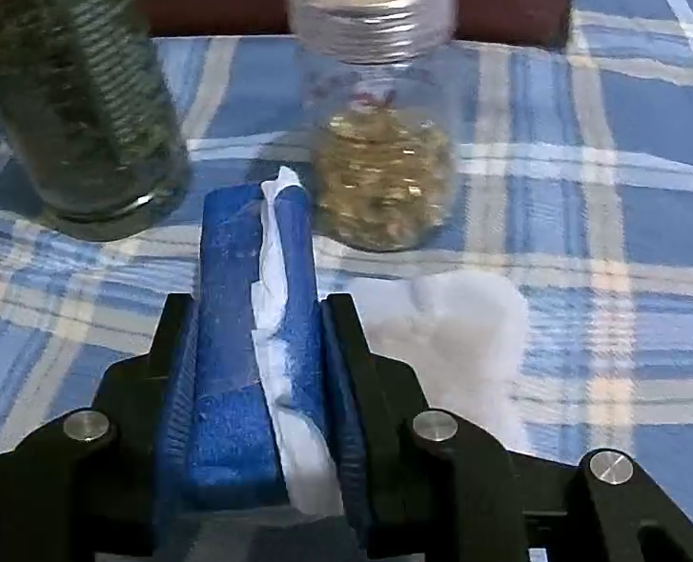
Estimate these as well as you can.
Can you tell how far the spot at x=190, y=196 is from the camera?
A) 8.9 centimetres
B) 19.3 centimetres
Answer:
B) 19.3 centimetres
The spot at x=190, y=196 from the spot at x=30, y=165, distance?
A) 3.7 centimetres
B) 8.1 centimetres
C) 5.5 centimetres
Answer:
C) 5.5 centimetres
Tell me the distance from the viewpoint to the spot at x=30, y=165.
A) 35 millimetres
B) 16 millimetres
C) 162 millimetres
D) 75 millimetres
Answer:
C) 162 millimetres
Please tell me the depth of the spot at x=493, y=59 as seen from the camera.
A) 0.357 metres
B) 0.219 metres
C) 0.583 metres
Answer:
B) 0.219 metres
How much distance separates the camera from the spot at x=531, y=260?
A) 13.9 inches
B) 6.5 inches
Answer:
B) 6.5 inches
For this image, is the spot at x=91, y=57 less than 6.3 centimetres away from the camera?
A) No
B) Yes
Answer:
A) No
